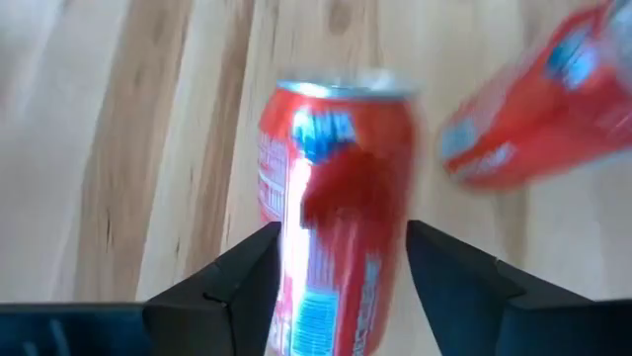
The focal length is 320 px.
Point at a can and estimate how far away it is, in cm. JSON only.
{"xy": [543, 122], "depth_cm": 13.7}
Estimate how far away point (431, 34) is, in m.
0.252
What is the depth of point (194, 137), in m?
0.209
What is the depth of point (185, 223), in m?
0.196
